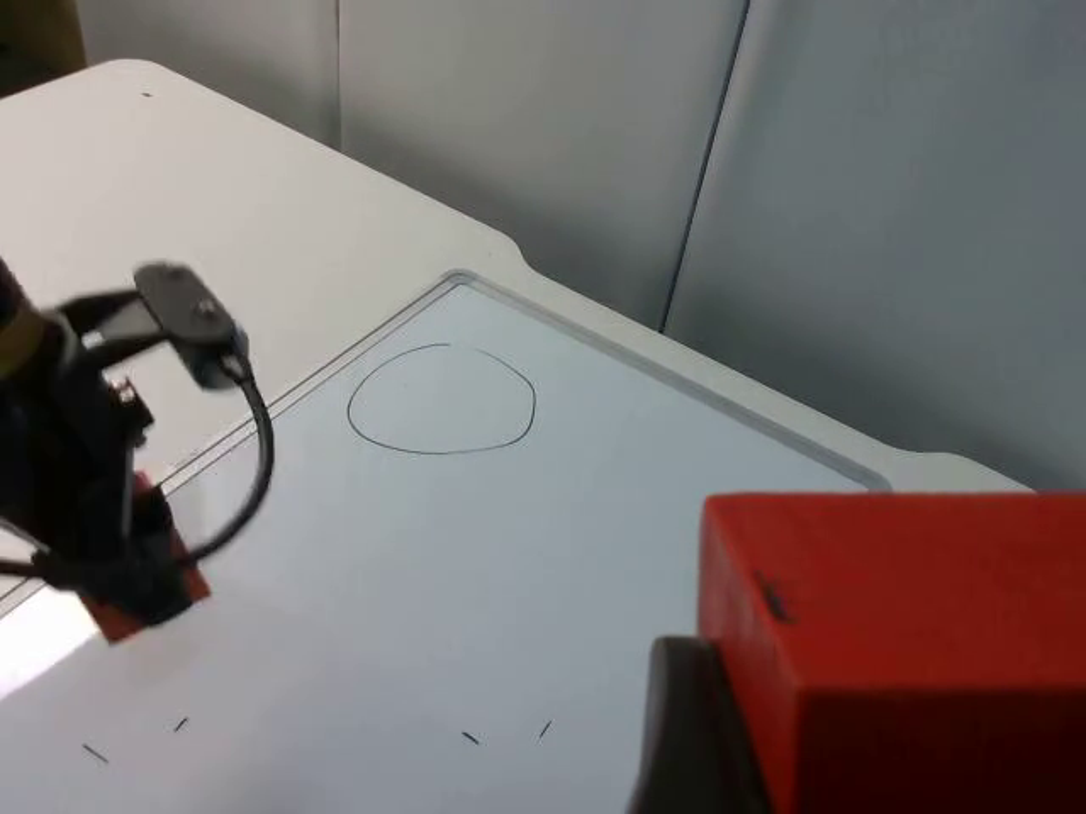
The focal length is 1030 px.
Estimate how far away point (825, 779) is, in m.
0.082
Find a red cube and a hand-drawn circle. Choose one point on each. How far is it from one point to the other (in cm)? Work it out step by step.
Red cube: pixel (917, 652), depth ≈ 8.3 cm
Hand-drawn circle: pixel (440, 401), depth ≈ 74.7 cm
Offset across the image ≈ 11.1 cm
Depth offset = 74.7 - 8.3 = 66.4 cm
Total distance = √(offset across the image² + depth offset²) = √(11.1² + 66.4²) = 67.3 cm
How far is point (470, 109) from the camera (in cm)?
94.8
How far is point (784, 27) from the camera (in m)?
0.730
